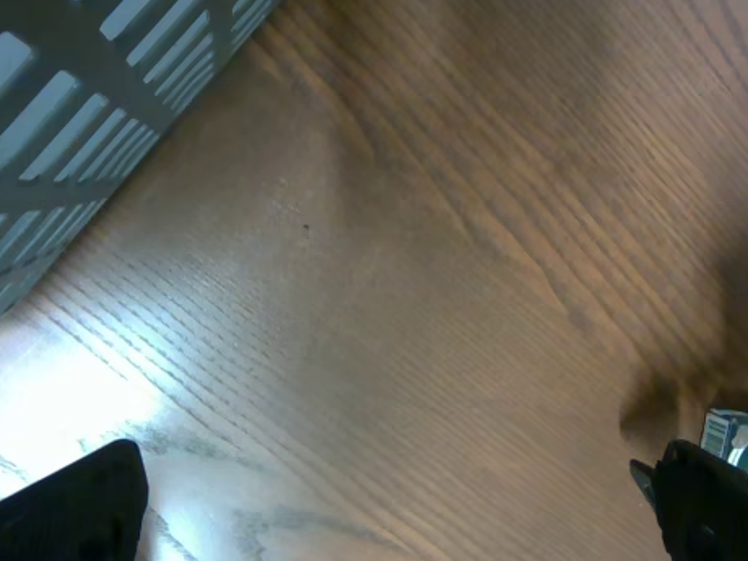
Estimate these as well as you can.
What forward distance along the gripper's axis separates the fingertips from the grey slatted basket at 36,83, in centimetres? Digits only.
4.7
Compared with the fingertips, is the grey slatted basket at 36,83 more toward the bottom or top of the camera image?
top
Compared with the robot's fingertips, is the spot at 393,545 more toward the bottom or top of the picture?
bottom
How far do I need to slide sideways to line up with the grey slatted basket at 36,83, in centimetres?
7.5 left
